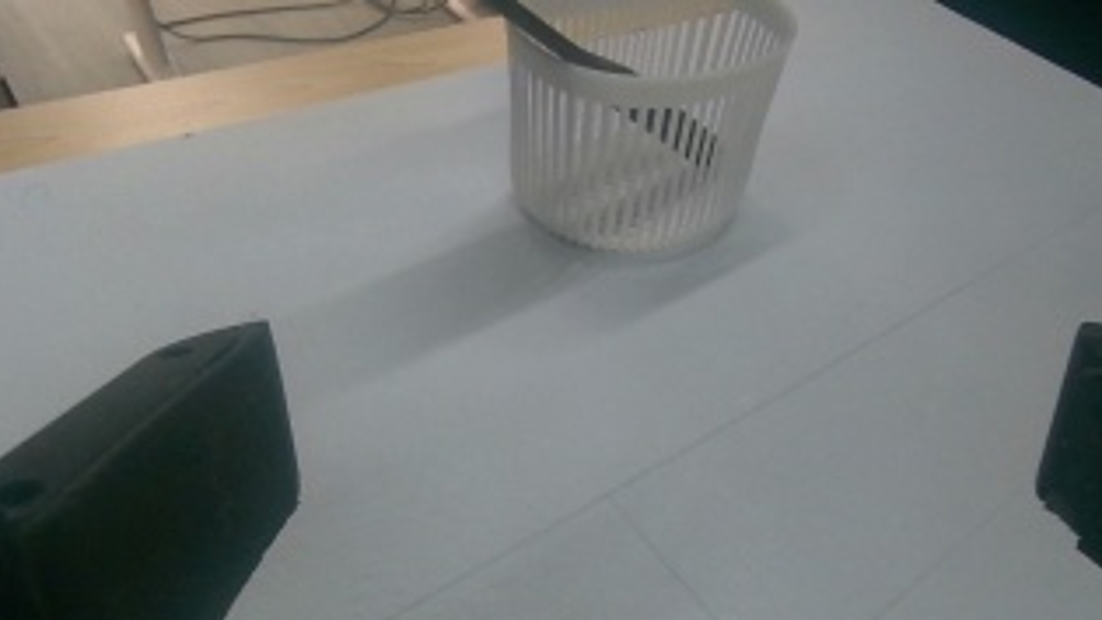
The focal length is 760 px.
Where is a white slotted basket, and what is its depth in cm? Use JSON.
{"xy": [648, 134], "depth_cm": 31.5}
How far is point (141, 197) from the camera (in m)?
0.35
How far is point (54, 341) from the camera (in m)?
0.29
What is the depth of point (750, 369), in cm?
33.2
